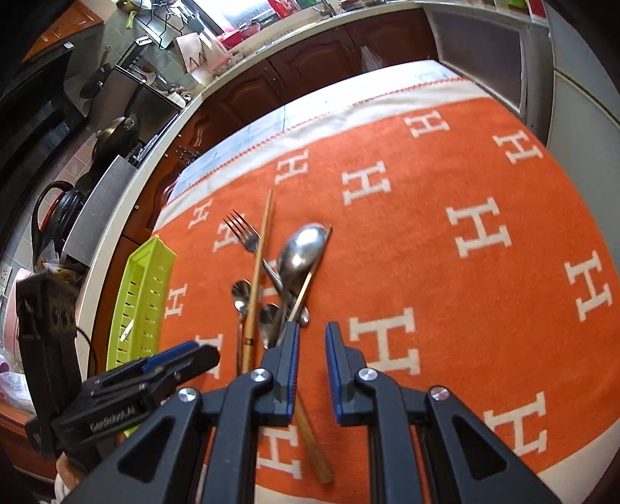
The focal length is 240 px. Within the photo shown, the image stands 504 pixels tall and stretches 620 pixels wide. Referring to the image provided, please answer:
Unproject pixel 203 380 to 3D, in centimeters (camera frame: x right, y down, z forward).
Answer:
(-10.9, 11.5, 20.3)

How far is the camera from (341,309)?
172 millimetres

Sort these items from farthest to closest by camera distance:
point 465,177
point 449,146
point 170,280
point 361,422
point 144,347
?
point 170,280, point 144,347, point 449,146, point 465,177, point 361,422

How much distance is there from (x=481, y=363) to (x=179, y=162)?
0.899 metres

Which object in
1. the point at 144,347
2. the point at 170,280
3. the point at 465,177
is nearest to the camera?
the point at 465,177

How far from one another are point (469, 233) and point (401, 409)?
5.60 inches

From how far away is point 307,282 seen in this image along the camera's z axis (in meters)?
0.188

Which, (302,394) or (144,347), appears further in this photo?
(144,347)

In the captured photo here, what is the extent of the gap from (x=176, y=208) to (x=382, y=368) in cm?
46.4

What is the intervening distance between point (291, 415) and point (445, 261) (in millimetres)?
140

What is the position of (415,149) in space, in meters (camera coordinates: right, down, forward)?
(0.106, -0.119, 0.203)

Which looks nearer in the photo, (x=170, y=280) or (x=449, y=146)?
(x=449, y=146)

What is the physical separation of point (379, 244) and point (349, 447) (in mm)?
152

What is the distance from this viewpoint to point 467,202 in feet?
0.513

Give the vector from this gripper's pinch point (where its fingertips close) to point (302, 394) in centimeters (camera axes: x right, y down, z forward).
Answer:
(-0.7, 5.7, 2.6)

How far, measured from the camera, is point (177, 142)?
66.6 cm

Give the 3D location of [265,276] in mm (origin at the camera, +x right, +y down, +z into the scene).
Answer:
(-43, 9, 221)

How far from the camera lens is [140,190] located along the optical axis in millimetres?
496

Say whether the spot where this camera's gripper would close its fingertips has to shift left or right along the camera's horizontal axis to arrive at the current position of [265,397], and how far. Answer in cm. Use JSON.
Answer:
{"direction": "left", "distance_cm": 1.7}

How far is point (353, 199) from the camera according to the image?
212 millimetres

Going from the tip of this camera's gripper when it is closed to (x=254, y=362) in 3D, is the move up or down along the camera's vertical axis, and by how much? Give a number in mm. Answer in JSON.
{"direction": "down", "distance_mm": 44}

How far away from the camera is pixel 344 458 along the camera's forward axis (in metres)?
0.120

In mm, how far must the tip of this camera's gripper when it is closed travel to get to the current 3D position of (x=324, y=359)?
44

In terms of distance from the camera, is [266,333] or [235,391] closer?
[235,391]

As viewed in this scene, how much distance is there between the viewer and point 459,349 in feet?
0.396

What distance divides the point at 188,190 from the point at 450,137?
18.54 inches

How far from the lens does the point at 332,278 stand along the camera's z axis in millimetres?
187
